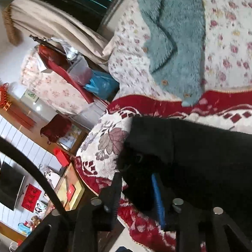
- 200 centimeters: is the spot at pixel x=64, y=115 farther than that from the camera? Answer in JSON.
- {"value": false}
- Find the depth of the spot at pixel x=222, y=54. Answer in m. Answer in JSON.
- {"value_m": 0.282}
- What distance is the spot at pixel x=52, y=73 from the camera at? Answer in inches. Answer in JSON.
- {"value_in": 49.5}
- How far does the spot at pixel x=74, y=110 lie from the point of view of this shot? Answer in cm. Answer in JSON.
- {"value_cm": 155.6}
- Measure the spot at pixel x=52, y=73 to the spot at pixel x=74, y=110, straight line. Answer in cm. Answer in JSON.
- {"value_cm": 54.7}
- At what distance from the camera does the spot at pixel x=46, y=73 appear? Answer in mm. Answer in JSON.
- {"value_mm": 1257}
